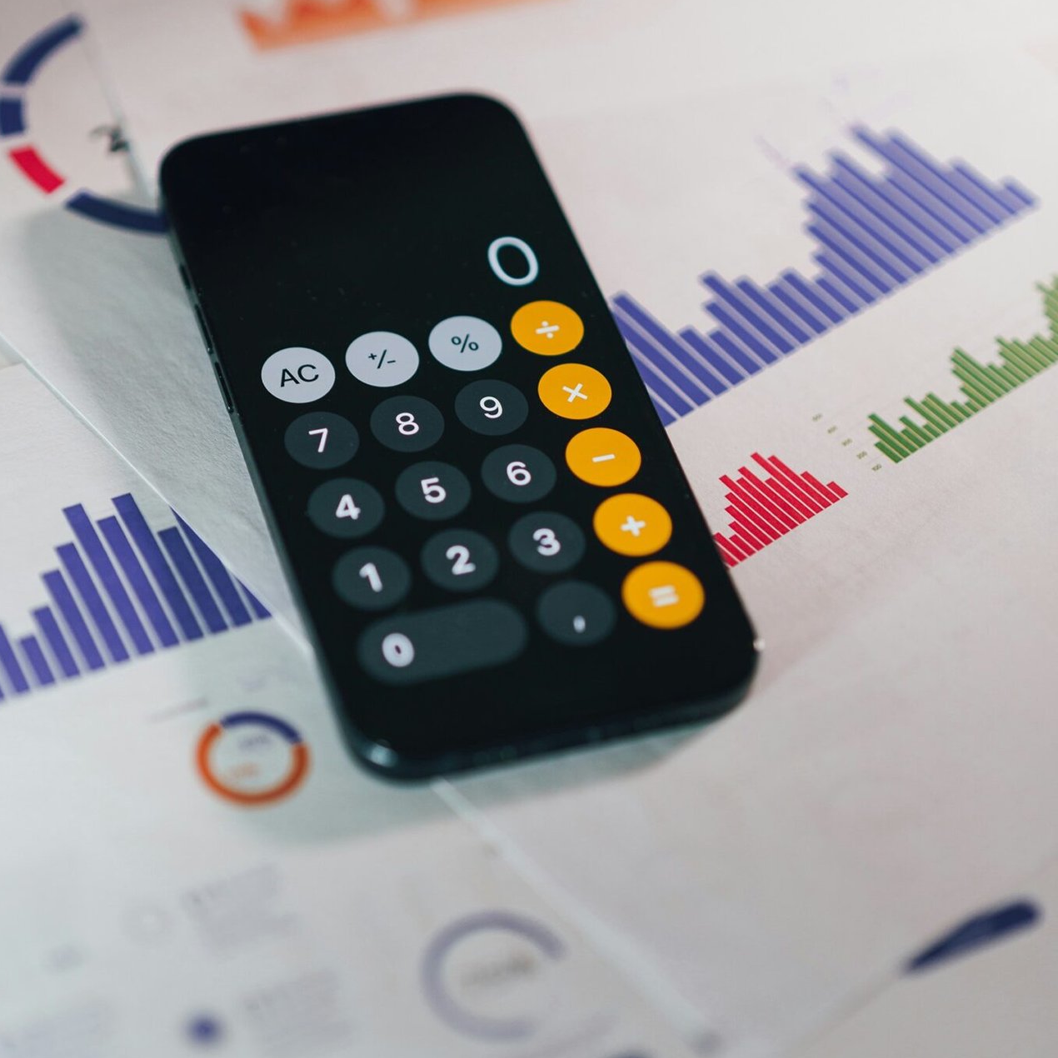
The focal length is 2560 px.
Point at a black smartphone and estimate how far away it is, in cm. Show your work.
Location: (449, 436)
Edge pixels: (287, 125), (605, 736)
Span in the image = sqrt((605 - 287)**2 + (736 - 125)**2) = 689 px
True span ~ 12.0 cm
Distance from the camera = focal length * true span / span in the image = 2560 * 12.0 / 689 = 44.6 cm
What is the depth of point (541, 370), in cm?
45.6
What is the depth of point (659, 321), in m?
0.481
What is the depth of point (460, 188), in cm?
48.2
